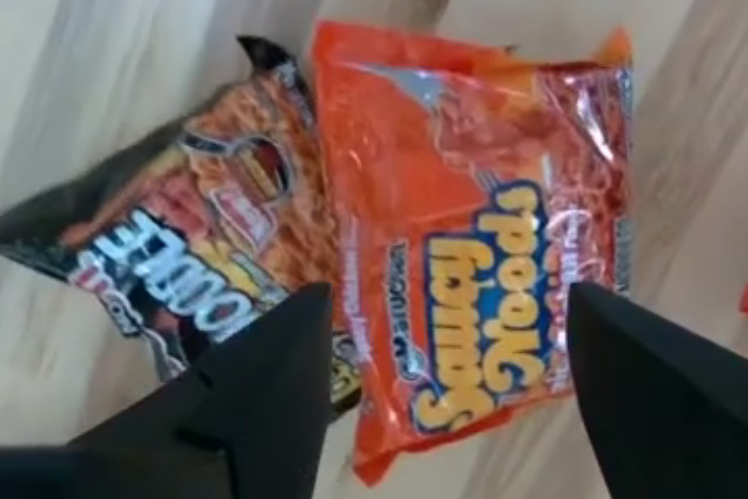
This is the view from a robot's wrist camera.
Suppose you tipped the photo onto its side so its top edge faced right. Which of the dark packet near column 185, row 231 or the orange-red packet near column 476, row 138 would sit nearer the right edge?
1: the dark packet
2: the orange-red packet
2: the orange-red packet
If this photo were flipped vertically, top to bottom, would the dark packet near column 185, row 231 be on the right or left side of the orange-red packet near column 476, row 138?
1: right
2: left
2: left
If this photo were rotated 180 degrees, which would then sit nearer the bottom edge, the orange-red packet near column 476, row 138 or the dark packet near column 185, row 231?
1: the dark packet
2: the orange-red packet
2: the orange-red packet
